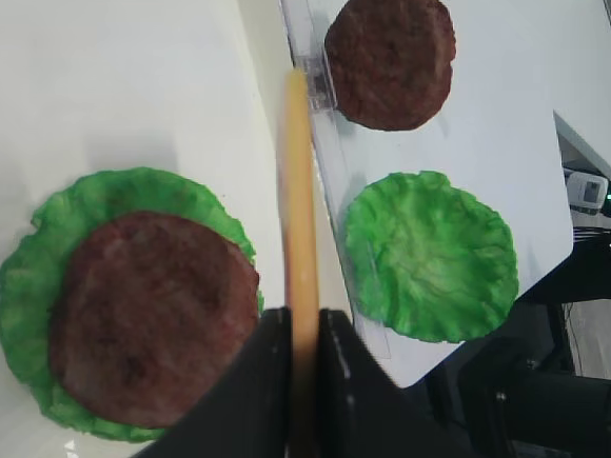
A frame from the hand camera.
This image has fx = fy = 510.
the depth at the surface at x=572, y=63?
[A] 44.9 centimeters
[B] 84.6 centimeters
[B]

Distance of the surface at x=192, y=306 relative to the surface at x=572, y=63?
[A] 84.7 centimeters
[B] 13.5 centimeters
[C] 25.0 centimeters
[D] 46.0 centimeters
[A]

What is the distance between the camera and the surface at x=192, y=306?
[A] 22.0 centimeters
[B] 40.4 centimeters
[A]

